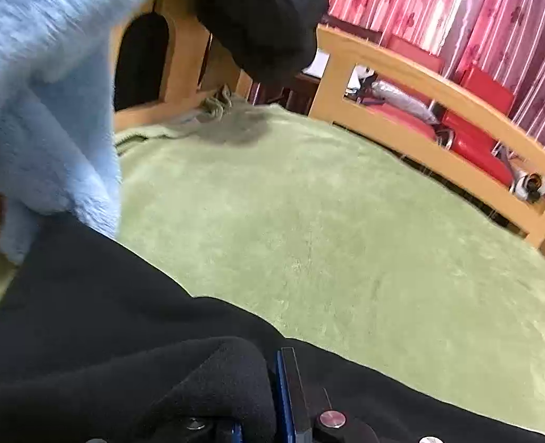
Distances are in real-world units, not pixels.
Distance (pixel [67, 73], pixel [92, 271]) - 0.165 m.
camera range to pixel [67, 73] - 0.207 m.
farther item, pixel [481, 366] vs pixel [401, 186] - Pixel [401, 186].
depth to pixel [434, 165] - 0.698 m.
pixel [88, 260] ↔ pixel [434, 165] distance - 0.732 m.
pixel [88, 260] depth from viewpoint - 0.210 m.
